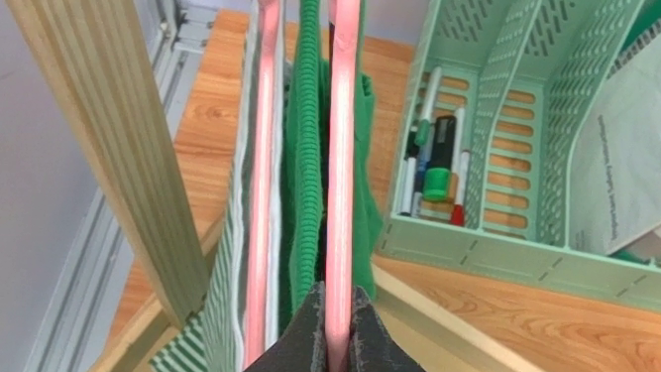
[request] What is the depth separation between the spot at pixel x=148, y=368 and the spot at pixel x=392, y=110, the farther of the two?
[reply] 169 mm
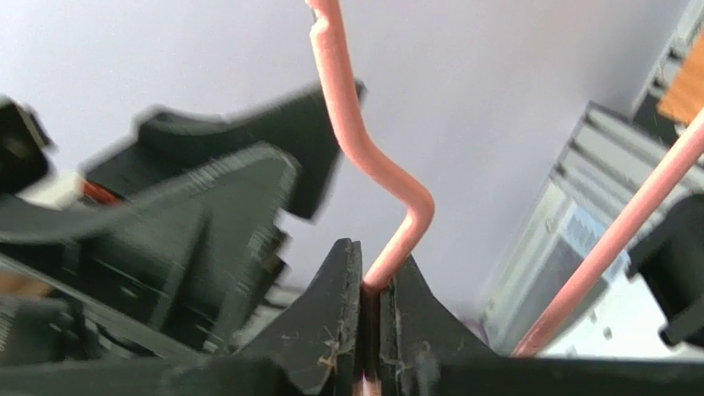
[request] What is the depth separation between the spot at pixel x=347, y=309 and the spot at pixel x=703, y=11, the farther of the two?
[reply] 454 mm
